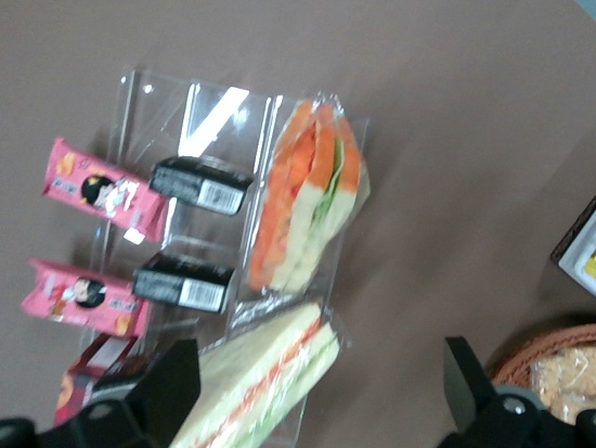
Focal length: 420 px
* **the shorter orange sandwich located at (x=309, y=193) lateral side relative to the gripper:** left
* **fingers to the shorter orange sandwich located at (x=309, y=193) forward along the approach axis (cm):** 8
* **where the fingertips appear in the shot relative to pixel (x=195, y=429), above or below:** above
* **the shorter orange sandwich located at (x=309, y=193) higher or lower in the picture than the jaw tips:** higher
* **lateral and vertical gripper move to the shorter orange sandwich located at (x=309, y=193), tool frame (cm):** 1 left, then 5 up
